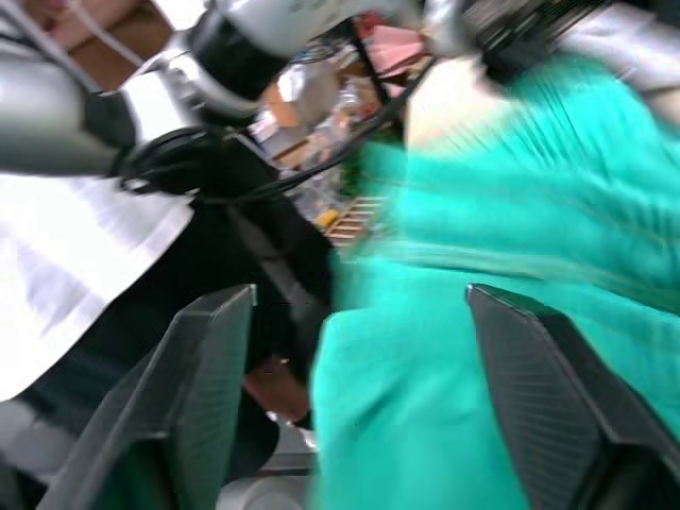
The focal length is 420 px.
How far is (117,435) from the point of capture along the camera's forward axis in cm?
6.0

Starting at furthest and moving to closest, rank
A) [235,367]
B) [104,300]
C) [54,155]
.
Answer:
[104,300] → [54,155] → [235,367]

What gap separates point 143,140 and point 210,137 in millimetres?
40

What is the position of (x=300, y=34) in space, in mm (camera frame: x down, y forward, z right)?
(-129, 247, -22)

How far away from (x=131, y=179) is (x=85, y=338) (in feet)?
0.945

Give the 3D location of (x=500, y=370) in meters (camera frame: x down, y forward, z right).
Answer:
(0.025, 0.085, 0.034)

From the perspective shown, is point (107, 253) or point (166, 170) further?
point (107, 253)

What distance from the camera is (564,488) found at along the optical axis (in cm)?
6.4

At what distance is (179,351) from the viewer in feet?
0.228

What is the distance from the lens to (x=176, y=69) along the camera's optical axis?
26.2 cm

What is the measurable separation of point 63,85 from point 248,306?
0.714ft

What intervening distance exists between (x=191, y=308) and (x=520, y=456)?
69 mm

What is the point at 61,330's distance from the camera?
0.449 metres

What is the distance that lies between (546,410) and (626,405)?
12 mm

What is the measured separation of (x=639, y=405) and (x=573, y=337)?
0.045 ft

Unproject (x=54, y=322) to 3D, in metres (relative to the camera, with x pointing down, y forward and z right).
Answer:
(0.079, 0.448, -0.307)

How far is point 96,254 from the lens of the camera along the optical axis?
46.2 cm

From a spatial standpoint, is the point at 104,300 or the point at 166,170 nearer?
the point at 166,170

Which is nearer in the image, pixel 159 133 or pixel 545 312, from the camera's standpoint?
pixel 545 312

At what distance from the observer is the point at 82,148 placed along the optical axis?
244 millimetres

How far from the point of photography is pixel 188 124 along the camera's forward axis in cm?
26.2

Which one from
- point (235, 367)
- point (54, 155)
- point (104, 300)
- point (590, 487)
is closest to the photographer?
point (590, 487)

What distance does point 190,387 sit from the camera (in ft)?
0.209
